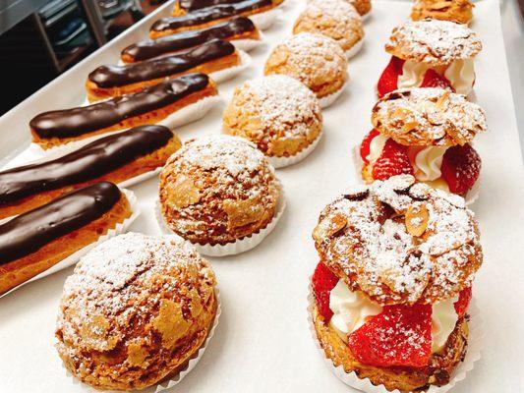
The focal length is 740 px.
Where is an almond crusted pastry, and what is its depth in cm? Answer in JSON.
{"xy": [399, 242], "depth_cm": 31.9}
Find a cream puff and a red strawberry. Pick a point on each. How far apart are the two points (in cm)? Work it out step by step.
Cream puff: at (136, 311), depth ≈ 33.2 cm
Red strawberry: at (394, 337), depth ≈ 31.0 cm
Difference across the image ≈ 11.2 cm
Depth difference = 33.2 − 31.0 = 2.2 cm
Distance = √(difference across the image² + depth difference²) = √(11.2² + 2.2²) = 11.4 cm
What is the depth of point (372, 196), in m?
0.338
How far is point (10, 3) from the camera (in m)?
0.637
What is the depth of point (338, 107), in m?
0.503
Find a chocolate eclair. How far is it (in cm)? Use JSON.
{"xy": [120, 110], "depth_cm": 47.0}
